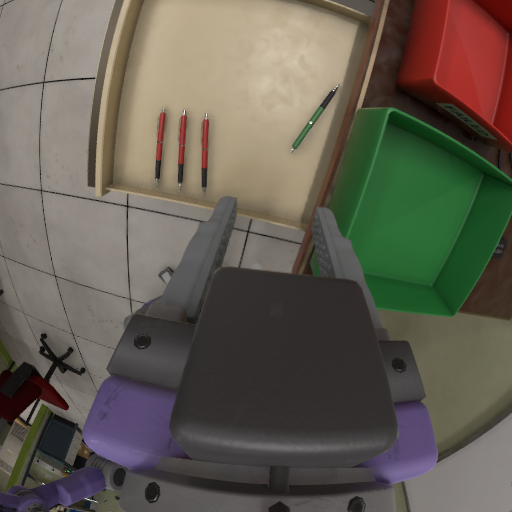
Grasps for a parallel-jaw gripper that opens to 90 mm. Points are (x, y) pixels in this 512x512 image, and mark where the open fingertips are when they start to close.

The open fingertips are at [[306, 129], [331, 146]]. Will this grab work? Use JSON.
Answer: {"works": false, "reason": "finger_hits_object"}

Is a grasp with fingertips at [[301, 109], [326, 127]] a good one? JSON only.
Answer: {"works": true}

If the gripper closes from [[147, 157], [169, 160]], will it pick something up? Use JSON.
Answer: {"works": true}

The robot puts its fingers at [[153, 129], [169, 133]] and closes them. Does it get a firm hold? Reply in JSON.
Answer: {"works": true}

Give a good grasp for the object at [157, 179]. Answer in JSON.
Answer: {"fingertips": [[145, 154], [171, 161]]}

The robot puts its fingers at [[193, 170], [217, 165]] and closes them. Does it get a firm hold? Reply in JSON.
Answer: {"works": true}

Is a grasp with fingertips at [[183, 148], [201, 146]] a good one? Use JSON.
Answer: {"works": false, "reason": "finger_hits_object"}

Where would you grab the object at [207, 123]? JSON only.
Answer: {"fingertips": [[196, 143], [215, 147]]}

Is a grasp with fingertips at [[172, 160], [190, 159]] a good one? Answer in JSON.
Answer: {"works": true}

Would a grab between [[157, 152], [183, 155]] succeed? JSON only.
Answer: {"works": false, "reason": "blocked"}

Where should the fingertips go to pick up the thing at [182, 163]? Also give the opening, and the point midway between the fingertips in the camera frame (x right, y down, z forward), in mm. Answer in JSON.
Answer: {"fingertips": [[172, 151], [191, 151]], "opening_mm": 34, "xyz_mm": [-123, -173, 388]}

